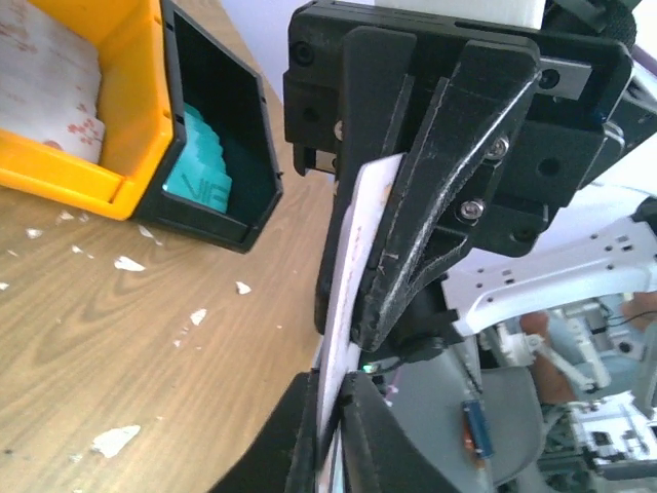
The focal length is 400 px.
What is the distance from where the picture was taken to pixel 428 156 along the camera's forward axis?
0.282 ft

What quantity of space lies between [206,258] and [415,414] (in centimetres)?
43.6

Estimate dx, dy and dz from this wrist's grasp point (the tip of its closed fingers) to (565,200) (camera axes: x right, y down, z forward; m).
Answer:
(0.076, -0.050, 0.033)

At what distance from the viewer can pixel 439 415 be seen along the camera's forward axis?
27.91 inches

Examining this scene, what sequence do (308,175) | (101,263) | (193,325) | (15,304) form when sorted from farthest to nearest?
(308,175) → (193,325) → (101,263) → (15,304)

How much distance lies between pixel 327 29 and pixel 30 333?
0.227 meters

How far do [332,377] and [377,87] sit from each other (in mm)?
71

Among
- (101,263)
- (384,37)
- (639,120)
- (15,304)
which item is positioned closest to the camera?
(384,37)

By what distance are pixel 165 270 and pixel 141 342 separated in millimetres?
64

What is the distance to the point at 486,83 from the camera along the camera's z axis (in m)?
0.093

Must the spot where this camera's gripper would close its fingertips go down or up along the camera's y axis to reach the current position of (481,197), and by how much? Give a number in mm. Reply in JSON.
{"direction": "up", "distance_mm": 50}

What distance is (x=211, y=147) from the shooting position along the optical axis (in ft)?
1.274

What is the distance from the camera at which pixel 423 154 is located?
86 millimetres

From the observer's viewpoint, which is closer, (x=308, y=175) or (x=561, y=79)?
(x=561, y=79)

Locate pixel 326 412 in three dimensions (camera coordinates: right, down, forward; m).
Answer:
(0.000, 0.030, 0.074)

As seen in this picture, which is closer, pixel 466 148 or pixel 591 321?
pixel 466 148

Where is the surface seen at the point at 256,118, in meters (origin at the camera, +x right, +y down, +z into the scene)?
(-0.069, -0.128, 0.391)

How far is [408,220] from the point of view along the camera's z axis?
3.20 inches

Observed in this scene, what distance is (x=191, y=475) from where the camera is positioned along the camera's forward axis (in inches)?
10.86

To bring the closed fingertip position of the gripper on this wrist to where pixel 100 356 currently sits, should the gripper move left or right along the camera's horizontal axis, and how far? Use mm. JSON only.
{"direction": "left", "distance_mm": 144}

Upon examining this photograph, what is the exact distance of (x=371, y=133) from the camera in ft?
0.316

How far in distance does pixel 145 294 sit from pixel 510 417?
2.983ft

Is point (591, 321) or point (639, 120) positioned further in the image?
point (591, 321)

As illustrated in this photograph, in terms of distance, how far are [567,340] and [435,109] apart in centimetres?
154.1

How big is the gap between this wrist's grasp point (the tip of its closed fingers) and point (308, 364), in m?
0.357

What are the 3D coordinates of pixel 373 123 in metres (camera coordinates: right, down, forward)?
(0.011, -0.031, 0.097)

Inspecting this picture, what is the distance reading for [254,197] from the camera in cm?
37.0
